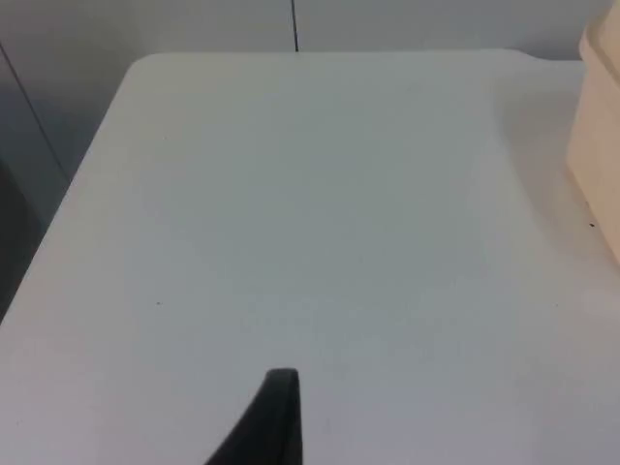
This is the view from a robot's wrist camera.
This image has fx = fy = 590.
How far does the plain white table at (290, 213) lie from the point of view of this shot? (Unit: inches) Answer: approximately 21.9 inches
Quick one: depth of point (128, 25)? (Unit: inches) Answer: approximately 29.9 inches
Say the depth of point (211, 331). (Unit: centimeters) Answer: approximately 46.5 centimeters
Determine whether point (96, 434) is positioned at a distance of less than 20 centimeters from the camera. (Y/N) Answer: N
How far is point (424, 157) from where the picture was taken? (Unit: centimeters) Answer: approximately 60.7 centimeters
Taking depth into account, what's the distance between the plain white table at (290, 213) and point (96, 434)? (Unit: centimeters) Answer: approximately 25.0 centimeters
